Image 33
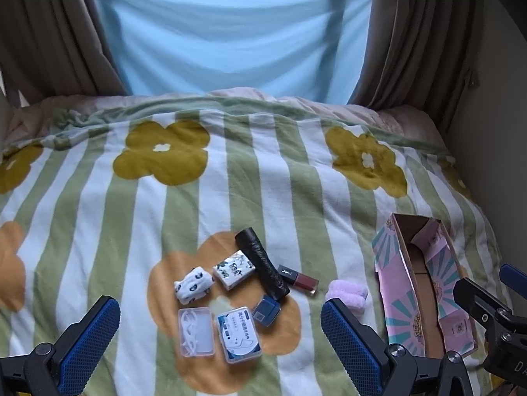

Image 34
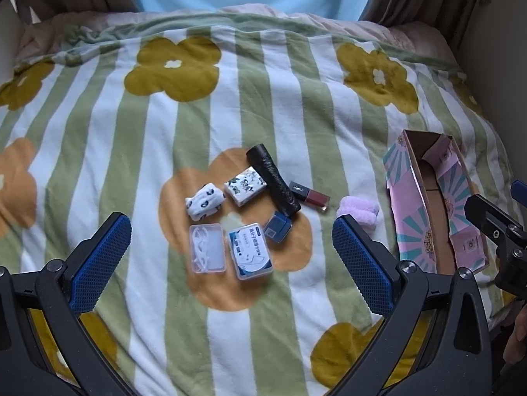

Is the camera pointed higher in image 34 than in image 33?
no
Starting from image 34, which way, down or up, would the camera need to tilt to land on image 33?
up
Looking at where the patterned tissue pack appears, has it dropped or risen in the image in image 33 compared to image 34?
dropped
